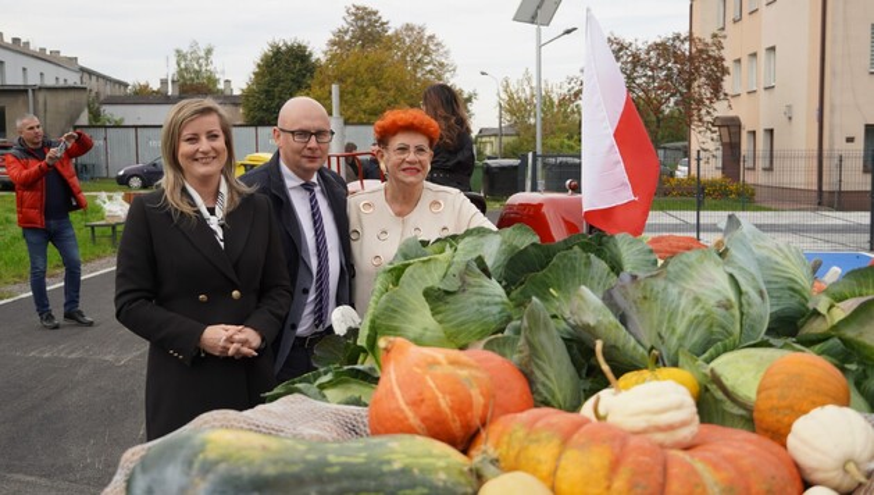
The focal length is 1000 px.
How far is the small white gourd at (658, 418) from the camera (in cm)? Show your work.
Endpoints: (604, 420), (699, 419)
Physical size ≈ 16.8 cm
Size in pixels = √((699 - 604)² + (420 - 419)²) = 95 px
Depth = focal length · physical size / size in pixels = 1000 · 16.8 / 95 = 176.8 cm
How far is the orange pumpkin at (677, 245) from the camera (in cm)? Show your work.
Endpoints: (647, 240), (707, 246)
Physical size ≈ 22.5 cm
Size in pixels = √((707 - 647)² + (246 - 240)²) = 60 px
Depth = focal length · physical size / size in pixels = 1000 · 22.5 / 60 = 375.0 cm
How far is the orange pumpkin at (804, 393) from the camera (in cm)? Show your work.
Endpoints: (755, 432), (845, 376)
Physical size ≈ 20.3 cm
Size in pixels = √((845 - 755)² + (432 - 376)²) = 106 px
Depth = focal length · physical size / size in pixels = 1000 · 20.3 / 106 = 191.5 cm
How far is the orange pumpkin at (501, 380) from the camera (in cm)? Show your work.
Endpoints: (482, 349), (509, 414)
Physical size ≈ 14.1 cm
Size in pixels = √((509 - 482)² + (414 - 349)²) = 70 px
Depth = focal length · physical size / size in pixels = 1000 · 14.1 / 70 = 201.4 cm
